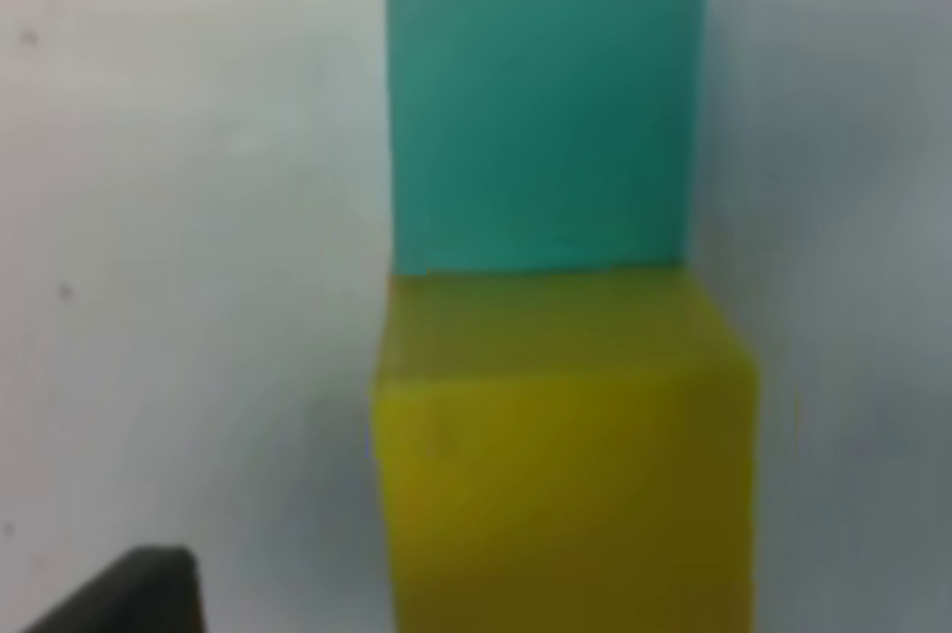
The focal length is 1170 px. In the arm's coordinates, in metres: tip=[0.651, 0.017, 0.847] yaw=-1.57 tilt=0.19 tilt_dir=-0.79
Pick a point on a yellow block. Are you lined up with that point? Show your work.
Yellow block: at (569, 495)
Spot straight below the gripper: (557, 544)
Offset right in the image ≈ 0.002 m
Offset up in the image ≈ 0.006 m
Image right, in the arm's axes = (cos(yaw), sin(yaw)) = (cos(-1.57), sin(-1.57)) = (0.001, -1.000)
Image up, in the arm's axes = (-sin(yaw), cos(yaw)) = (1.000, 0.001)
Move = offset right × image right + offset up × image up = 0.002 × (0.001, -1.000) + 0.006 × (1.000, 0.001) = (0.006, -0.002) m
Target = tip + move = (0.651, 0.017) + (0.006, -0.002) = (0.657, 0.015) m
Distance to move = √(0.006² + (-0.002)²) = 0.006 m
Lined up (within 0.02 m)? 0.006 < 0.02, so yes
